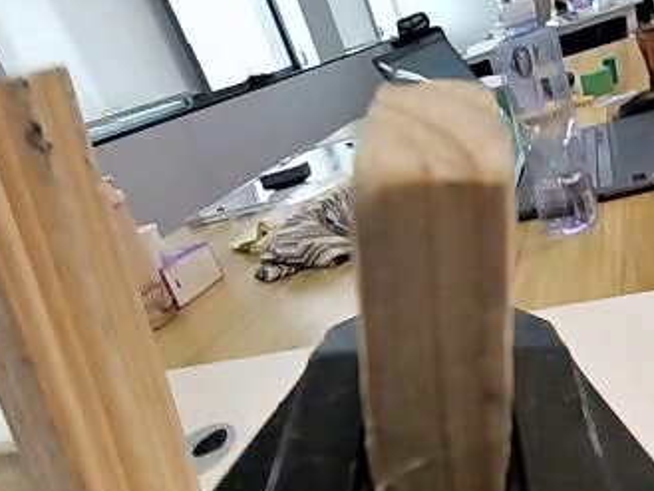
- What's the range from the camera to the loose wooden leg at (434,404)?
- It's roughly 2.2 in from the lens.
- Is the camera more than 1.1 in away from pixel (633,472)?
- Yep.
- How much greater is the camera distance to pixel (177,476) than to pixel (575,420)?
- Something like 5.3 in.
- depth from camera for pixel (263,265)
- Roughly 33.6 in.
